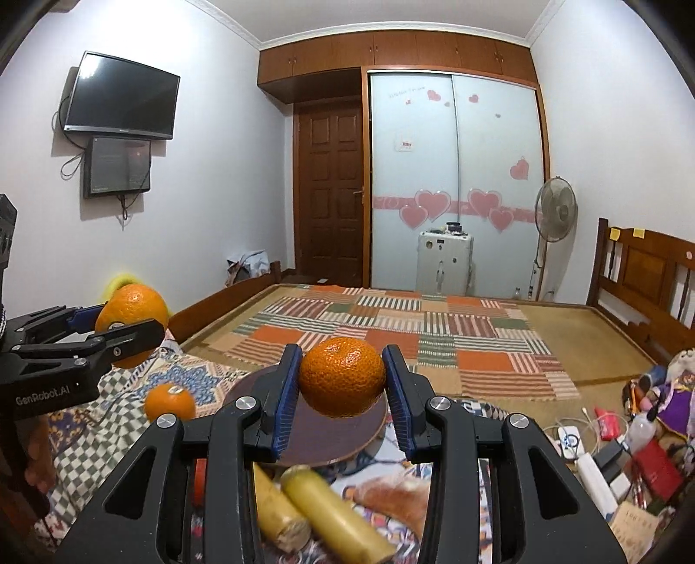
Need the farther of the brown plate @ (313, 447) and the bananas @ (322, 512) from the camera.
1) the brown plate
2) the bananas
1) the brown plate

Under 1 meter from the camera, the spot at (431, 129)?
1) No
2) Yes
1) No

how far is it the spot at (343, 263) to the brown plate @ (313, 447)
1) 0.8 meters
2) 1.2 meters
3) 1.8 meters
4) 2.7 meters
4) 2.7 meters

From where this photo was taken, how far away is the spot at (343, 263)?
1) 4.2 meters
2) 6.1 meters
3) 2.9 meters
3) 2.9 meters

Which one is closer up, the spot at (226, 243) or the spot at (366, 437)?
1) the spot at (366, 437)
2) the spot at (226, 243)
1) the spot at (366, 437)

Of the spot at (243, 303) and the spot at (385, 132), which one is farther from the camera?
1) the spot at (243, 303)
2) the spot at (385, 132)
2) the spot at (385, 132)

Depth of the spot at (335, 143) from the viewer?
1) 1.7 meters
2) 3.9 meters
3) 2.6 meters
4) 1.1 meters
3) 2.6 meters

